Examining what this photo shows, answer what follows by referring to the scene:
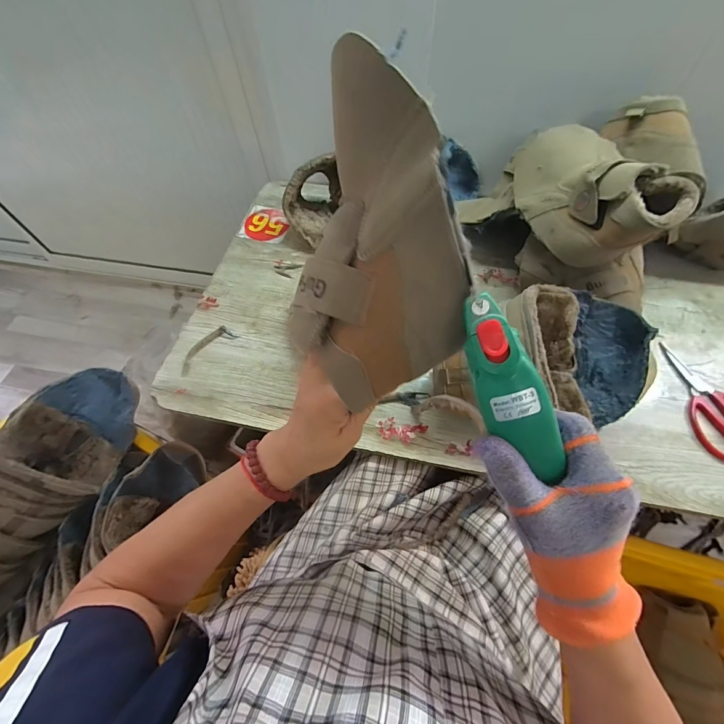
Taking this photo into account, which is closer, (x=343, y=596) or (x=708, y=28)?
(x=343, y=596)

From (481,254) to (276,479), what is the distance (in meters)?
0.598

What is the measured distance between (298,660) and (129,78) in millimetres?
2090

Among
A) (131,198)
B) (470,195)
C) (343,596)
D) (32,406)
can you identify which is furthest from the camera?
(131,198)

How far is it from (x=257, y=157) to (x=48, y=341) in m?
1.193

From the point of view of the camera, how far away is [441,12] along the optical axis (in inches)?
25.01

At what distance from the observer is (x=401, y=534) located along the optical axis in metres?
0.488

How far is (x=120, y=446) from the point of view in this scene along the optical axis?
2.062 ft

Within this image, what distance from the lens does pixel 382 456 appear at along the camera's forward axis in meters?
0.506

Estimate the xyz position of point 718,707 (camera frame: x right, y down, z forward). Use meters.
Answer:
(0.616, 0.598, 0.596)

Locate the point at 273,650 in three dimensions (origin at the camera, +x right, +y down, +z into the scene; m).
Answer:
(-0.057, 0.185, 0.221)

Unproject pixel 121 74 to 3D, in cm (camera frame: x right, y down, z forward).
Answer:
(-100.0, -119.5, 143.5)

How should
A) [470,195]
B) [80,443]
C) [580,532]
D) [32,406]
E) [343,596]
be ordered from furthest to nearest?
1. [470,195]
2. [80,443]
3. [32,406]
4. [343,596]
5. [580,532]

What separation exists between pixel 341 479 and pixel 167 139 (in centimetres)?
201.4

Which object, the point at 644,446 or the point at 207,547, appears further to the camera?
the point at 644,446

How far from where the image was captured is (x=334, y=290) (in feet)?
0.765

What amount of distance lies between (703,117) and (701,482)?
765 millimetres

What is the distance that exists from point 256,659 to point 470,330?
24.0cm

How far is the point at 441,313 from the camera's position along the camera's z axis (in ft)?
0.714

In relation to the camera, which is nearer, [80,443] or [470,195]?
[80,443]

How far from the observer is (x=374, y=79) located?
0.671ft

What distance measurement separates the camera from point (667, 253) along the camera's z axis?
669 millimetres

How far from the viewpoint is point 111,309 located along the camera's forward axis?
144.2cm
